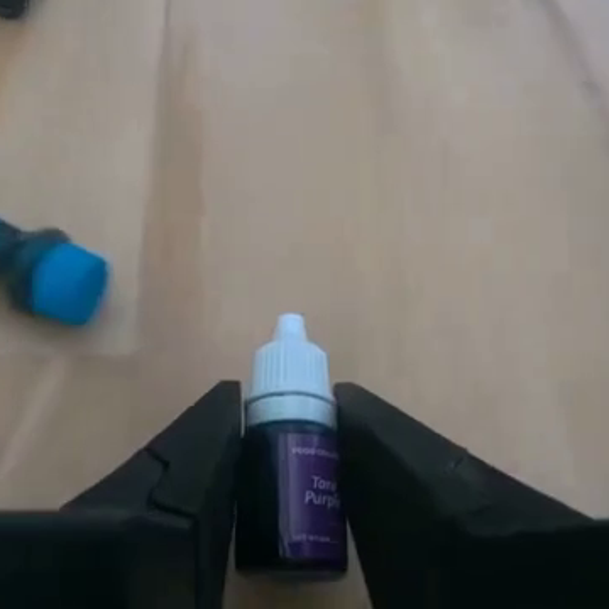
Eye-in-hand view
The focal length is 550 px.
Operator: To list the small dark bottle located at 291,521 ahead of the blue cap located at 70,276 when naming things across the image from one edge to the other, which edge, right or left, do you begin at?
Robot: Right.
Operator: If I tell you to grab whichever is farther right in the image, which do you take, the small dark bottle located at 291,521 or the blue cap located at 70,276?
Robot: The small dark bottle.
